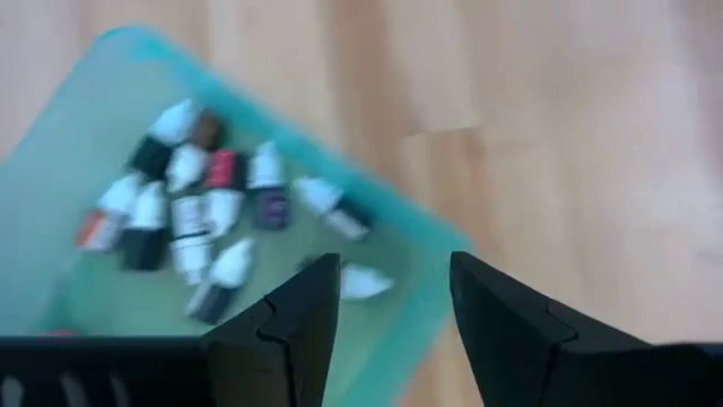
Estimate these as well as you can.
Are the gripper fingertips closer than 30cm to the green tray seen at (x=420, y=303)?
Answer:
Yep
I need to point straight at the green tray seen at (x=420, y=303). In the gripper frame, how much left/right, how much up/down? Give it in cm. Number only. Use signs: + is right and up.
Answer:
[2, -7]
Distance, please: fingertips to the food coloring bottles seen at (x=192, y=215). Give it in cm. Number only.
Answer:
13
